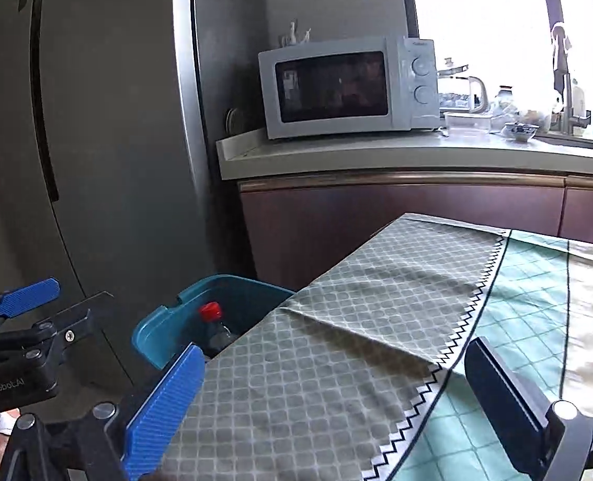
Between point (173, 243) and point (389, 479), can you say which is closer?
point (389, 479)

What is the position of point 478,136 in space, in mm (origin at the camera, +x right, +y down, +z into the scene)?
(439, -265, 670)

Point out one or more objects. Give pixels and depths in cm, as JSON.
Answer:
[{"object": "microwave", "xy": [349, 87], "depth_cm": 71.8}]

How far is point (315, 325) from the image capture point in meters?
0.26

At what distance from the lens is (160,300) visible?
74.3 cm

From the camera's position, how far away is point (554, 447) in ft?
0.14

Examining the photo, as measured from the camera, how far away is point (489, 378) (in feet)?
0.26

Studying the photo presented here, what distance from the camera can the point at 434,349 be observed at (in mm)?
212

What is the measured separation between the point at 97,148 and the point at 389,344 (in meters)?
0.71

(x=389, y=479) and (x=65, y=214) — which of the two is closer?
(x=389, y=479)

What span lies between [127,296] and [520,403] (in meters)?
0.88

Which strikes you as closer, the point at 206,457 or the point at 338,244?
the point at 206,457

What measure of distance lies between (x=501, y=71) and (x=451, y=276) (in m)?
1.15

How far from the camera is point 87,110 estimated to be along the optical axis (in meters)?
0.57

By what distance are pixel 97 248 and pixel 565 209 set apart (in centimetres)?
112.6

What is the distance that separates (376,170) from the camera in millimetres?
602

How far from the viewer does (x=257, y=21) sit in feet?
2.88

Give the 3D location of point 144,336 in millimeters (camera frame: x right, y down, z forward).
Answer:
(-201, 120, 371)
